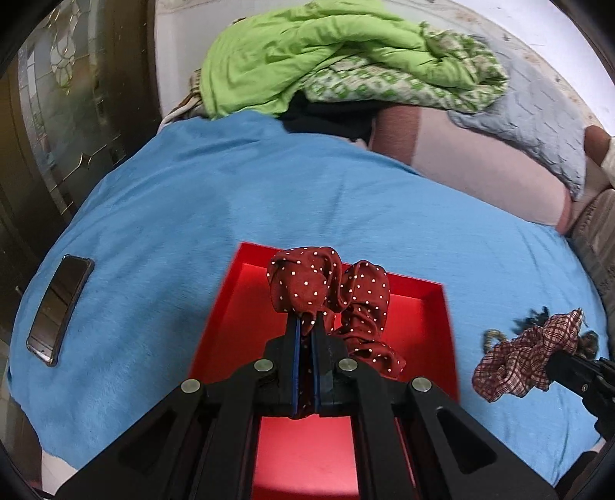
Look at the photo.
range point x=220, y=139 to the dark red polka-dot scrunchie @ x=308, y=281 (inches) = 18
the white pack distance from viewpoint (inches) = Not in view.
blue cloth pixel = x=231, y=200
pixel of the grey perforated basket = Not in frame.
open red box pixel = x=419, y=327
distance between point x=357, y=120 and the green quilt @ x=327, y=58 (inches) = 7
